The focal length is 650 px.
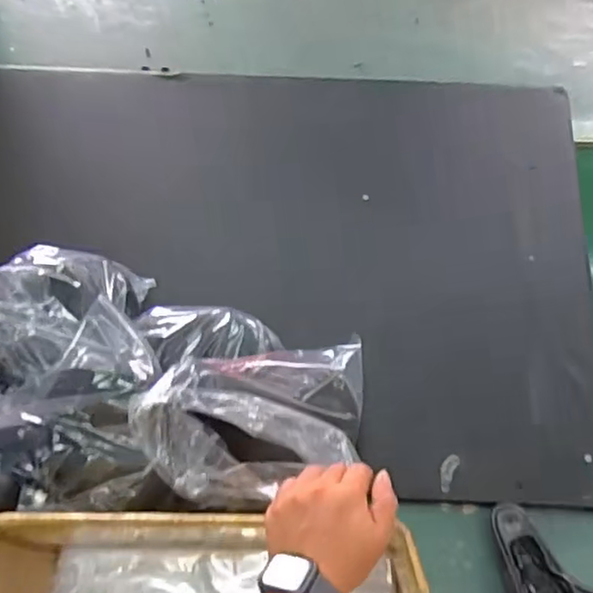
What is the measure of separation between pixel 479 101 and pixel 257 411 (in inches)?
22.61

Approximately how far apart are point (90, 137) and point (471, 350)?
0.664 metres

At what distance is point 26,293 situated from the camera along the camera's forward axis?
762 mm

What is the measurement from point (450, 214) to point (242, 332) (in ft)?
1.091

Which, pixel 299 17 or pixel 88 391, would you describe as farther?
pixel 299 17

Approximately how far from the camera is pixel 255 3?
1207mm

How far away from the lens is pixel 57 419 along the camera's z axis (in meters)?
0.682

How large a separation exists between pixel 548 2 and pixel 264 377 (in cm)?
89.0

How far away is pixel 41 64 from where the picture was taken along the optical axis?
112.1cm

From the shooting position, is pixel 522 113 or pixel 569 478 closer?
pixel 569 478

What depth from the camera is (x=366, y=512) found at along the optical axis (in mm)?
565

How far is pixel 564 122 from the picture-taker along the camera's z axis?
1.016 metres

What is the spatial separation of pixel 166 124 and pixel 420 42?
0.493 meters

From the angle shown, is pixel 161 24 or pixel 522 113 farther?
pixel 161 24

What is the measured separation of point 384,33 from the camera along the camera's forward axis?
47.86 inches

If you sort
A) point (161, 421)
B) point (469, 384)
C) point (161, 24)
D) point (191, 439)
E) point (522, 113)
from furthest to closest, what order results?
point (161, 24) > point (522, 113) > point (469, 384) > point (191, 439) > point (161, 421)

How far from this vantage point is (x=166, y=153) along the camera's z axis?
1.033 meters

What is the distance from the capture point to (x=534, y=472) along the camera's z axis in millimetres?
788

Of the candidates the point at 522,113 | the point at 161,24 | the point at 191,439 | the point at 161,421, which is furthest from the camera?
the point at 161,24

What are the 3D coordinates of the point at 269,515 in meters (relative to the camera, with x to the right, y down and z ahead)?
(-0.024, 0.198, 0.578)

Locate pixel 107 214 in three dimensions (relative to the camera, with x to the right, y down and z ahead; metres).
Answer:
(-0.282, -0.120, 1.009)

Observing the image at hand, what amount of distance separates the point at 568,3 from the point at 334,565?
3.539 feet

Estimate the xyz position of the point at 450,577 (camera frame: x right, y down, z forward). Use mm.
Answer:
(185, 339, 755)
